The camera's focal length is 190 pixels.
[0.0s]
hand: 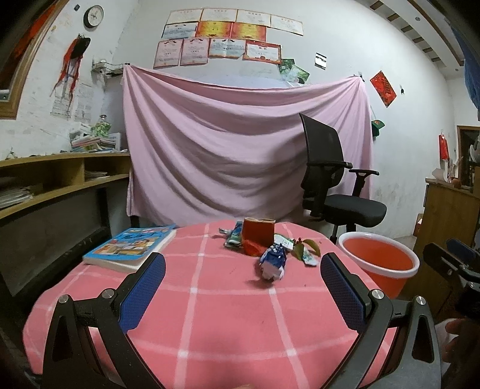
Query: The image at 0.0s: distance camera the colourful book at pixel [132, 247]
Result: ~29.7 cm
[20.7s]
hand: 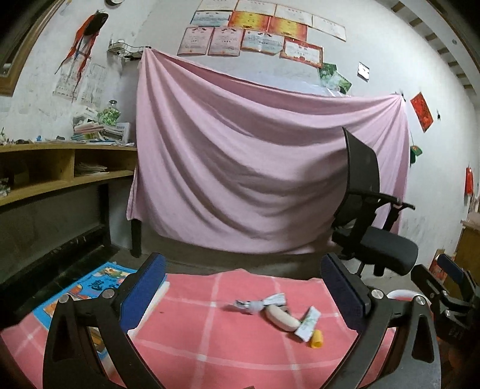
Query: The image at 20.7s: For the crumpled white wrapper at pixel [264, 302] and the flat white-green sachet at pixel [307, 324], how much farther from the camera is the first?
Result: ~3.7 cm
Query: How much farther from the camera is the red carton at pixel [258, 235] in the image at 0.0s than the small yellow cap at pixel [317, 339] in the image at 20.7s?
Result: 15.4 cm
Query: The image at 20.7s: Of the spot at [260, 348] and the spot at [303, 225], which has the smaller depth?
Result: the spot at [260, 348]
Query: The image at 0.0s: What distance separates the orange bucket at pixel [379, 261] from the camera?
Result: ~48.3 cm
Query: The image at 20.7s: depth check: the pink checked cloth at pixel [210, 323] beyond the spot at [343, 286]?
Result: yes
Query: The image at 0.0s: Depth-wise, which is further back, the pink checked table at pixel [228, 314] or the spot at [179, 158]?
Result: the spot at [179, 158]
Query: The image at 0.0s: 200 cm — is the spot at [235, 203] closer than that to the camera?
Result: yes
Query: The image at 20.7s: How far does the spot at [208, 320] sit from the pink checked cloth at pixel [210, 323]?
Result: ~0.6 cm
